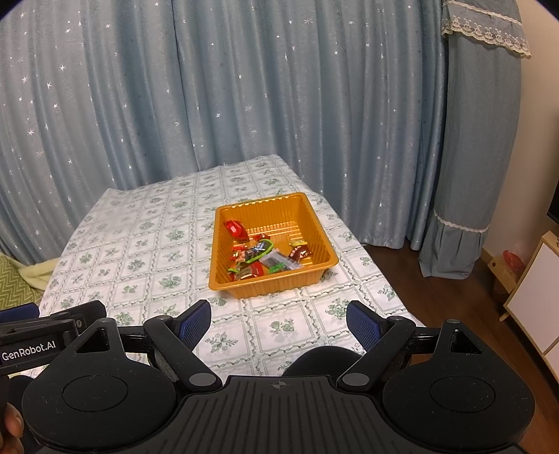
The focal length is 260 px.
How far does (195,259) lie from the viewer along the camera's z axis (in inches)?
22.31

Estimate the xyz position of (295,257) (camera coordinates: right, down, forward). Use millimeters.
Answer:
(33, 30, 511)

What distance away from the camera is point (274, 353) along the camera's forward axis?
36.6cm

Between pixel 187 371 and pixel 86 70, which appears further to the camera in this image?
pixel 86 70

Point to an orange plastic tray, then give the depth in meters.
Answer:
[314, 224], 0.506 meters

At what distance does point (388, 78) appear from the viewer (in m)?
1.024

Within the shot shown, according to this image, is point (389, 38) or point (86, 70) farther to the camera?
point (389, 38)

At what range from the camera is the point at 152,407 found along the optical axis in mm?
44

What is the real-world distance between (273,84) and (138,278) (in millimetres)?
881

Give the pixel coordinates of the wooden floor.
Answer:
(419, 279)

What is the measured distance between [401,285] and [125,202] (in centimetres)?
145.4

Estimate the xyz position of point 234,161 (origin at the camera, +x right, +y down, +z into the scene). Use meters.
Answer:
(-0.188, -0.350, 1.092)

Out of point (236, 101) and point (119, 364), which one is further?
point (236, 101)

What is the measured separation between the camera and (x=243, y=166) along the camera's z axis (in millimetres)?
976

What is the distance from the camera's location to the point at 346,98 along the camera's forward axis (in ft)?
3.145

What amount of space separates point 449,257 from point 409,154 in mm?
625

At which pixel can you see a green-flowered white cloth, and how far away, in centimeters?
(147,244), 63.0 centimeters

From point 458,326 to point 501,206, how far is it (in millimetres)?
1591

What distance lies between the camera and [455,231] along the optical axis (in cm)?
117.1

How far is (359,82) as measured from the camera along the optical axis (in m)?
0.983
